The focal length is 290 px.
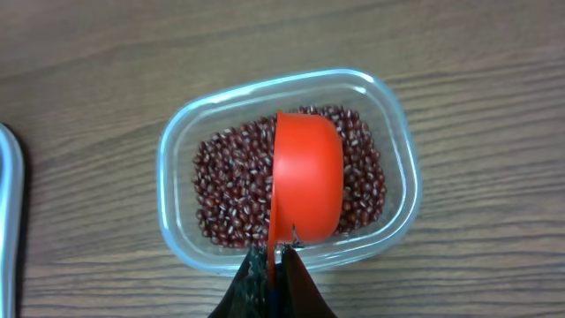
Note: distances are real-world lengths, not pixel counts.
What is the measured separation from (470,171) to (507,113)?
0.058 metres

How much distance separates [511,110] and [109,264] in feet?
1.192

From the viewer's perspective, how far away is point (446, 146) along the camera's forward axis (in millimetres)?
230

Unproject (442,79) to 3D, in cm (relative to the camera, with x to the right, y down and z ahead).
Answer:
(14.0, -6.7, 24.4)

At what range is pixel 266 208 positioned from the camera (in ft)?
0.644

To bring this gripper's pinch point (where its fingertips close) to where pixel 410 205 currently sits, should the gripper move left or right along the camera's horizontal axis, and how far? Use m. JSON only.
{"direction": "right", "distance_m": 0.071}

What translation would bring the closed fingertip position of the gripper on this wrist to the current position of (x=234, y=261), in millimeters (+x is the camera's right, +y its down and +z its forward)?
(-26, 24, 67)

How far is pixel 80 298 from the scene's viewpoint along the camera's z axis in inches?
9.77

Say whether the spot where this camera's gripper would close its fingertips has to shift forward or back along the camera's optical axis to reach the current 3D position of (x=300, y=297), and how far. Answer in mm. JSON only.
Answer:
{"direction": "back", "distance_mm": 33}

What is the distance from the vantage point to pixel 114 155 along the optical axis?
279 millimetres

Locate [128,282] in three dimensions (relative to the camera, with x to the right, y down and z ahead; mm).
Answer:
(-131, 107, 245)

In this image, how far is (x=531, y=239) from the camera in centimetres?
20.4

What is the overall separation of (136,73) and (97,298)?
21.7 cm

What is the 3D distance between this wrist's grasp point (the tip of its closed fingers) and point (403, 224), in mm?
87

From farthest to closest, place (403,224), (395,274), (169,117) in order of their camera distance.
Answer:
(169,117), (395,274), (403,224)

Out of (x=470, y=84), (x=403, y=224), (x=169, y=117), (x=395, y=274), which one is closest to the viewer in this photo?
(x=403, y=224)

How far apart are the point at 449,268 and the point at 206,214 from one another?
181 mm

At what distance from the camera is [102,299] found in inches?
9.63

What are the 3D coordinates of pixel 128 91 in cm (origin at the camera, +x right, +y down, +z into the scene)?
(-15.7, -6.9, 29.5)

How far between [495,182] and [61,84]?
1.407 ft

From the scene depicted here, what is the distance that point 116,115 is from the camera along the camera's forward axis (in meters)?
0.290

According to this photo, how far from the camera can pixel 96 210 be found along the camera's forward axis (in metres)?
0.267

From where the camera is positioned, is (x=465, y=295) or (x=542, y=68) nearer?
(x=465, y=295)

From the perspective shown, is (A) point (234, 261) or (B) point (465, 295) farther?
(B) point (465, 295)

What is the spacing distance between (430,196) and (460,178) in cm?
2.7

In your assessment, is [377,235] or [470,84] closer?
[377,235]

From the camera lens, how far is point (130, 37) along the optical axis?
1.029 feet
